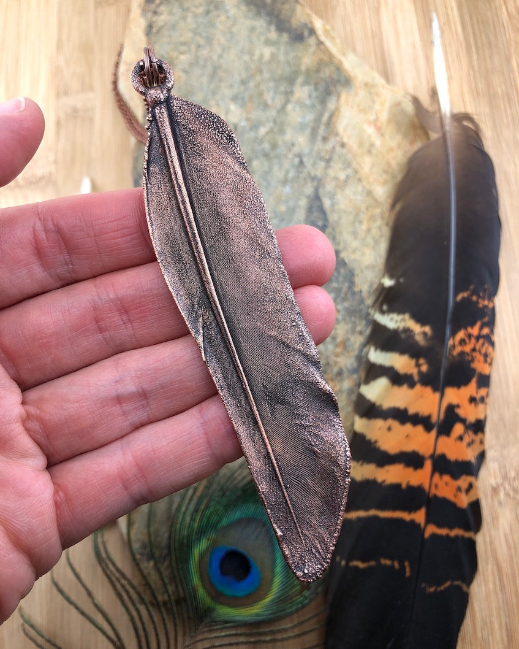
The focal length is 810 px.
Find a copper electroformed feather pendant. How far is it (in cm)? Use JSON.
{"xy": [245, 316], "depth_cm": 18.3}
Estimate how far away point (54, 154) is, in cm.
21.7
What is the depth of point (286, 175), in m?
0.216
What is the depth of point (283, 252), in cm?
18.9
